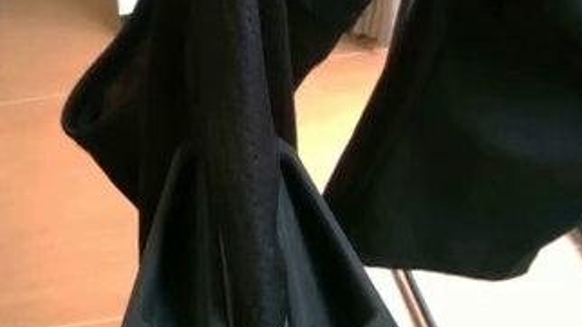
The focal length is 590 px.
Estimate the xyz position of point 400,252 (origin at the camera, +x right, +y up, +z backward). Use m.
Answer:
(0.114, -0.097, -0.661)

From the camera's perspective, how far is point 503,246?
2.229ft

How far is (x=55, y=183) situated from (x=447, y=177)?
111.9cm

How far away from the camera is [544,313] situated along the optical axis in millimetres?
1305

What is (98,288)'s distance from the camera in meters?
1.228

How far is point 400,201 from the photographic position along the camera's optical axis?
0.616 metres

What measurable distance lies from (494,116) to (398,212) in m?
0.140

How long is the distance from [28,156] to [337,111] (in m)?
0.861

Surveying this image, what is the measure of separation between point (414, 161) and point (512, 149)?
0.083 meters

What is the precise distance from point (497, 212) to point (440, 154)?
104 millimetres

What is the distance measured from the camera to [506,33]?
0.492 m

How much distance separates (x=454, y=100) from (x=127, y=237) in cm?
96.4

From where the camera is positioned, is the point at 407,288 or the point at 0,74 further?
the point at 0,74

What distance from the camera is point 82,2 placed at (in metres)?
1.993

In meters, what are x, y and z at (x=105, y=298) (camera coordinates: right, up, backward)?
(-0.402, -0.295, -1.212)

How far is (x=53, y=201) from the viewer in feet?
4.527

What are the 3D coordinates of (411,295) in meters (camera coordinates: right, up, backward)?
(0.249, -0.284, -1.308)

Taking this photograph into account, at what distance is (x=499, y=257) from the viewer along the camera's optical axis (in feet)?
2.282

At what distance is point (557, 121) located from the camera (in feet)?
1.789
